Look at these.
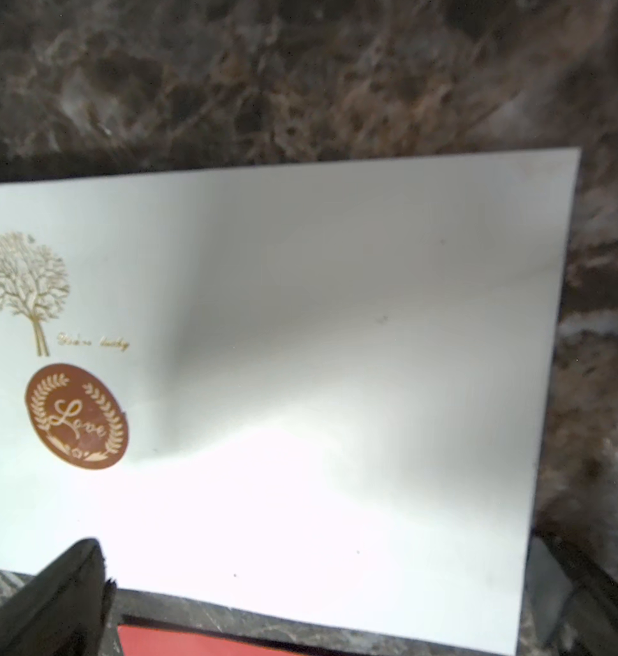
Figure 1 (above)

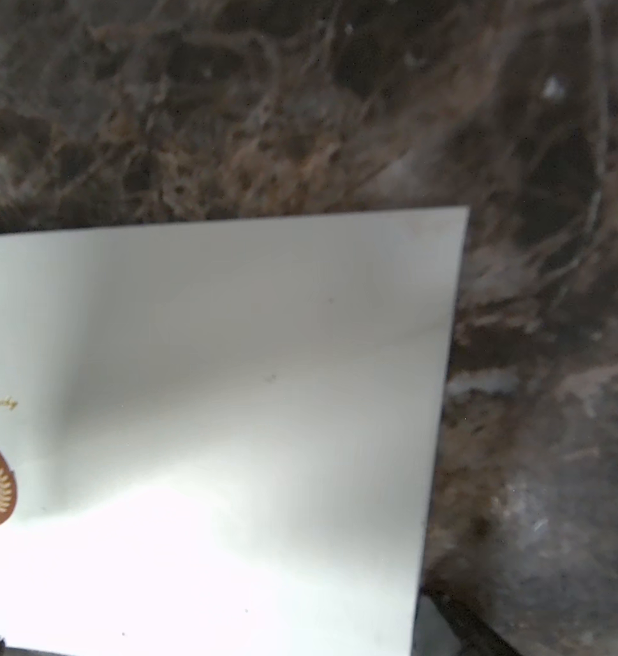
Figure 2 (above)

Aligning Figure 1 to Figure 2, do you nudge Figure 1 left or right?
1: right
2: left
2

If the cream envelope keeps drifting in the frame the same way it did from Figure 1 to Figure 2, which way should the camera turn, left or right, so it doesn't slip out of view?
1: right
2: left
2

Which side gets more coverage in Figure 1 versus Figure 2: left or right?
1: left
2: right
1

